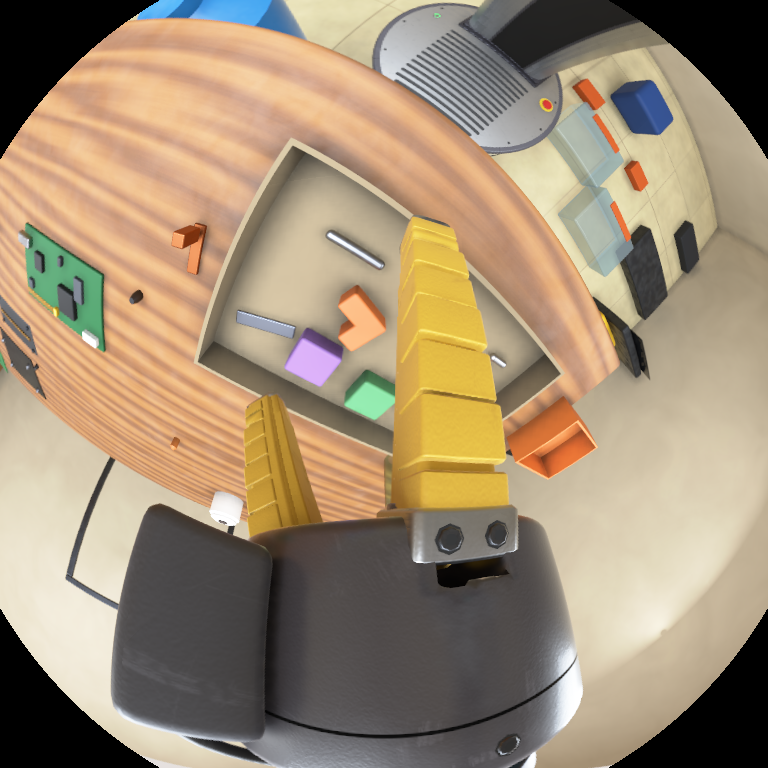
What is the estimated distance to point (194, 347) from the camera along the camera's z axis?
301 mm

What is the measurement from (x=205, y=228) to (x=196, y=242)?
0.063 ft

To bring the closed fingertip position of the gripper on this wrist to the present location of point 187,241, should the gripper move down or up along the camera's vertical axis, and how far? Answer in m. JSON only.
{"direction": "up", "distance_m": 0.127}

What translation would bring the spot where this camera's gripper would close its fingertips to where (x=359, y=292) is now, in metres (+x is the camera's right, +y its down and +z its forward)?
(-0.022, -0.082, 0.108)

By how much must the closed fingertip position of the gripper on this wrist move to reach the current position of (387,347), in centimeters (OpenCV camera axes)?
(0.6, -3.6, 17.5)

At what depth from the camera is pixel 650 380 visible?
957 mm

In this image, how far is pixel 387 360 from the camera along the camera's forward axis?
32.9 centimetres

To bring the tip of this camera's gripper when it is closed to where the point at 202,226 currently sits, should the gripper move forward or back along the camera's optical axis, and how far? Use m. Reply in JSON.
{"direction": "forward", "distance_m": 0.056}

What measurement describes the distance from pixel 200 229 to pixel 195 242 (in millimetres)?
14

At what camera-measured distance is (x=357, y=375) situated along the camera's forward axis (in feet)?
1.126

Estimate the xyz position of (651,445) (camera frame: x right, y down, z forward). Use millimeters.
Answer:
(1349, 310, 842)

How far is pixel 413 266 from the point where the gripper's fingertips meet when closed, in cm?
7.7

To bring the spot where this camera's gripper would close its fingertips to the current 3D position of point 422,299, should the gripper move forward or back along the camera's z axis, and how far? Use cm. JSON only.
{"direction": "back", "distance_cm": 8.3}

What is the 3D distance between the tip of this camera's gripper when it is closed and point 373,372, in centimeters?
19.7

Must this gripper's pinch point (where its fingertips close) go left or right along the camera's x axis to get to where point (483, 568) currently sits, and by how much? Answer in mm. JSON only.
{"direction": "right", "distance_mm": 20}

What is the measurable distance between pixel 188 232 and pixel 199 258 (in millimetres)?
49

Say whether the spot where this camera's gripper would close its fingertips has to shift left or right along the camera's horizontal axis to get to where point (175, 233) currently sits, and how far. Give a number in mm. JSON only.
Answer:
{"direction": "left", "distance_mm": 190}

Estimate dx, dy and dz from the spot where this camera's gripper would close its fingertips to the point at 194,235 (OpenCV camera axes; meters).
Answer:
(-0.182, -0.137, 0.045)

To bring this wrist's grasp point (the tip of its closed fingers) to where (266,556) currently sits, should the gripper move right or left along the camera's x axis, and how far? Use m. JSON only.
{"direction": "left", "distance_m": 0.017}

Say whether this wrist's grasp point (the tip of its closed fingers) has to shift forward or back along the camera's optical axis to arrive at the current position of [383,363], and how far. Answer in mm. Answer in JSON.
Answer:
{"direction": "forward", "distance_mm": 190}
